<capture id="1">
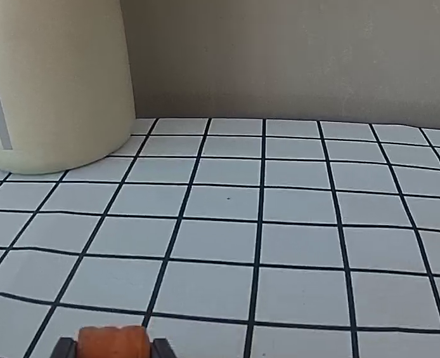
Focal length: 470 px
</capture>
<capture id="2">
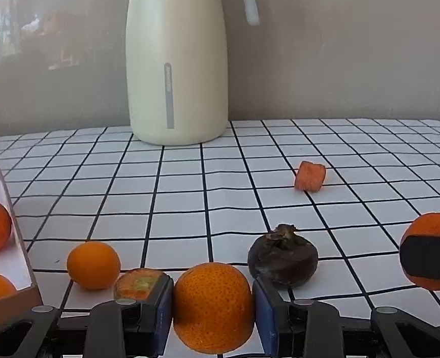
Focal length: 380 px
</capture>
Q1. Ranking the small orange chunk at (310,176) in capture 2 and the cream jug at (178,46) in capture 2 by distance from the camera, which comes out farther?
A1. The cream jug

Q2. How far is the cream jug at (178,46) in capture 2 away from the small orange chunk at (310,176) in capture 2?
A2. 21.6 centimetres

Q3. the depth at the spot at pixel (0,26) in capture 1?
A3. 27.6 centimetres

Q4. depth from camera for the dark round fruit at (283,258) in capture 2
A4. 21.6 centimetres

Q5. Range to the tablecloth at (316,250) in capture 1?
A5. 24.6 centimetres

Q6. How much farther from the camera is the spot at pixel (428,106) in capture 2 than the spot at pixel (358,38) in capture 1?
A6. 21.8 centimetres

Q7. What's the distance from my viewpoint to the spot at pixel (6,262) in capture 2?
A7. 24.3 centimetres

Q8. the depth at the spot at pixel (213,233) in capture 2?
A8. 28.6 centimetres

